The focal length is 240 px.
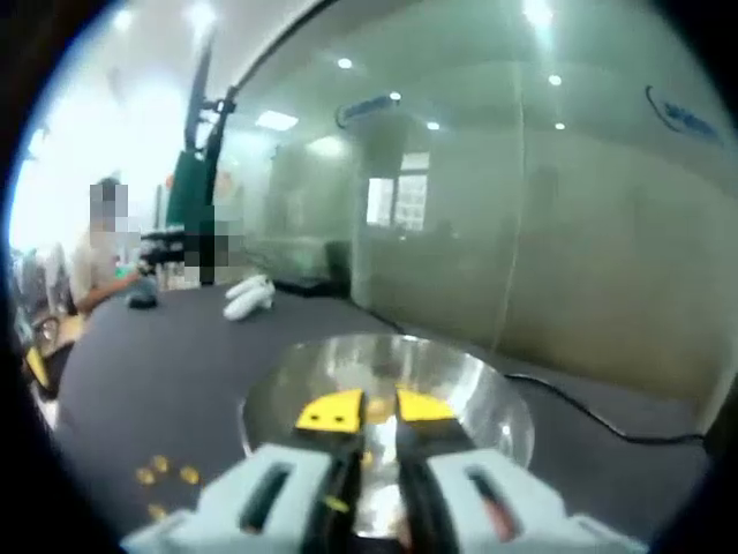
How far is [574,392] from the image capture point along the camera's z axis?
246mm

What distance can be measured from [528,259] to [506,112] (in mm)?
280

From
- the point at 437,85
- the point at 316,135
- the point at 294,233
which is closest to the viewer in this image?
the point at 437,85

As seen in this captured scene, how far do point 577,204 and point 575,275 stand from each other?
0.378 ft

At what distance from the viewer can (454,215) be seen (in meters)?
0.445

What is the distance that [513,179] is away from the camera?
352 mm

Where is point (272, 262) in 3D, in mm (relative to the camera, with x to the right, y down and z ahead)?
(-497, -82, 1042)

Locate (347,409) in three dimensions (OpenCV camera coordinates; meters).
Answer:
(-0.013, 0.053, 0.089)

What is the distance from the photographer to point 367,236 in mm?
614

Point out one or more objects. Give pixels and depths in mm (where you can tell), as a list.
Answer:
- stainless steel bowl [484,391]: 180 mm
- QQ candy [378,406]

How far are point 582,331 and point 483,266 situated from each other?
0.738ft

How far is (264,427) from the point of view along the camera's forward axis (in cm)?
11.8

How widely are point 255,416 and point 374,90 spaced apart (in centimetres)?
72.6

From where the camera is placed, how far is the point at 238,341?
358mm

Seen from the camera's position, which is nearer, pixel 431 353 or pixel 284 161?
pixel 431 353

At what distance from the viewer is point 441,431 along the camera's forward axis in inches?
2.80

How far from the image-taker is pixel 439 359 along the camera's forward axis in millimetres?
220

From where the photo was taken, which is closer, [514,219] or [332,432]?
[332,432]
